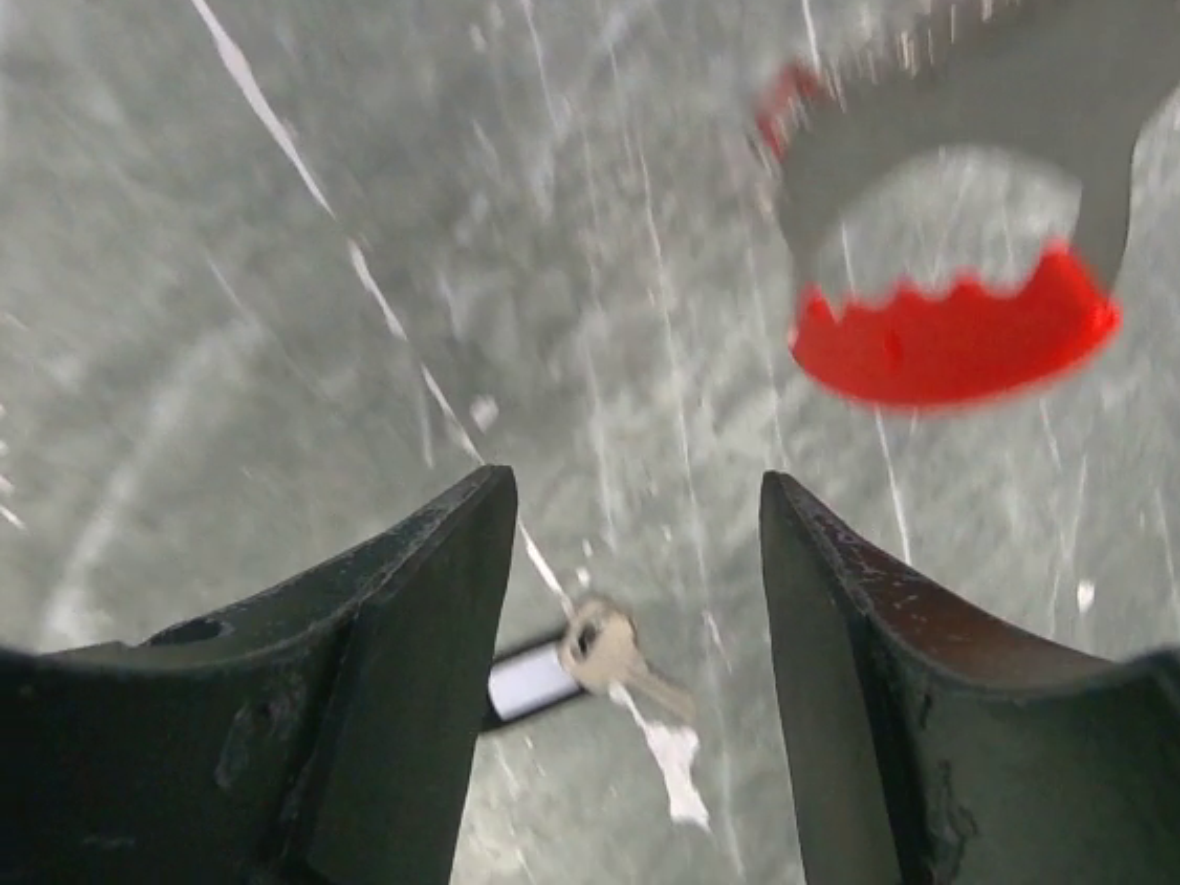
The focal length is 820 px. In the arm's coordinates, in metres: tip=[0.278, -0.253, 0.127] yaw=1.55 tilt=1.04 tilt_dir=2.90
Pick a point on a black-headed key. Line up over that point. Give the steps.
Black-headed key: at (571, 655)
Spot straight below the gripper: (549, 493)
Gap right in the image ≈ 0.008 m
Gap up in the image ≈ -0.050 m
Image right, in the arm's axes = (cos(yaw), sin(yaw)) = (cos(1.55), sin(1.55)) = (0.021, 1.000)
Image up, in the arm's axes = (-sin(yaw), cos(yaw)) = (-1.000, 0.021)
Move = gap right × image right + gap up × image up = 0.008 × (0.021, 1.000) + (-0.050) × (-1.000, 0.021) = (0.050, 0.007) m
Target = tip + move = (0.278, -0.253) + (0.050, 0.007) = (0.328, -0.246) m
Distance to move = √(0.050² + 0.007²) = 0.050 m
Already lined up (within 0.02 m)? 0.050 ≥ 0.02, so no
